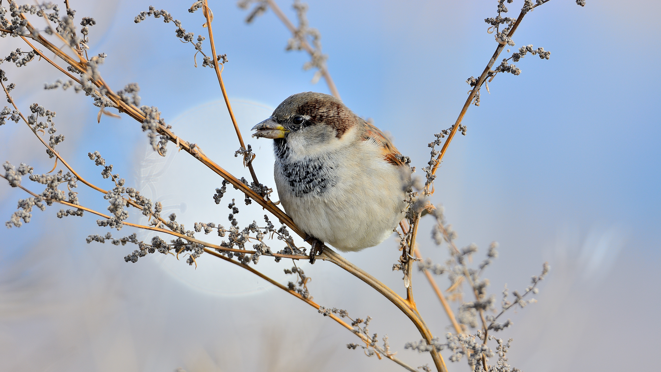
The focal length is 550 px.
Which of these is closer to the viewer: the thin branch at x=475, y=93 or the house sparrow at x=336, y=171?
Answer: the thin branch
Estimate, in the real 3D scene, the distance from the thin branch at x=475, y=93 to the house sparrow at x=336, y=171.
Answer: 58mm
